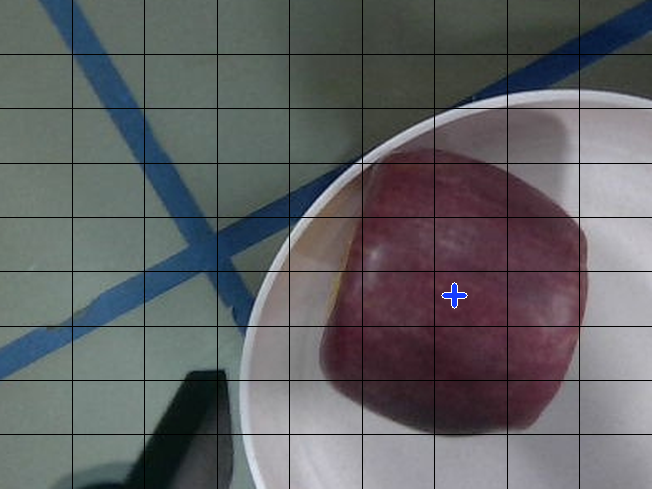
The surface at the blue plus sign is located 32 mm from the end effector's fingertips.
